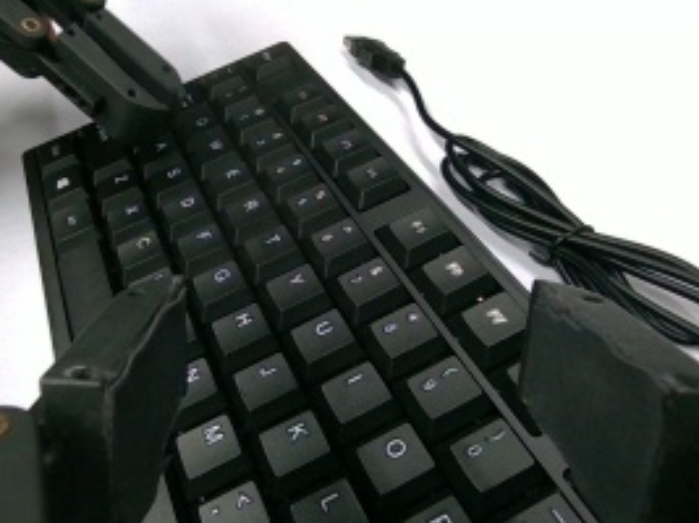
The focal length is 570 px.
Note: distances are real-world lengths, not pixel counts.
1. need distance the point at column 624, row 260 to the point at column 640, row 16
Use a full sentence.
The vector from the point at column 624, row 260 to the point at column 640, row 16 has a length of 15.4 cm.
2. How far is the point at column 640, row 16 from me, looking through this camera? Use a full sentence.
In this image, the depth of the point at column 640, row 16 is roughly 26.9 cm.
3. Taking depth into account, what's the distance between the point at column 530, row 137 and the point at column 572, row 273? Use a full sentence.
distance from the point at column 530, row 137 to the point at column 572, row 273 is roughly 7.1 cm
